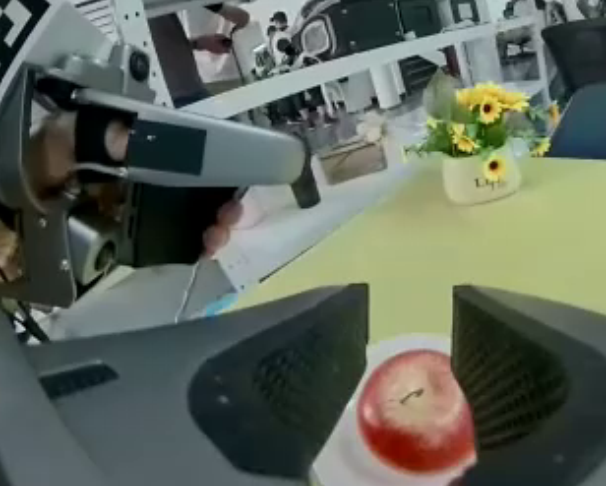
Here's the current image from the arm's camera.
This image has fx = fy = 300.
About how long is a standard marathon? A standard marathon is about 42.2 kilometres long.
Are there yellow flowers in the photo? Yes, there are yellow flowers in a white pot.
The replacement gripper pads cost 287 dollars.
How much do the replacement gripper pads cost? 287 dollars
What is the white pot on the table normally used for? Holding flowers or plants
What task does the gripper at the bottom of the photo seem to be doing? It seems to be picking up an apple from a white plate, or placing it there.
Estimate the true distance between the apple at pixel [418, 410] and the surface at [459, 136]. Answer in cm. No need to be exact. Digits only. 31
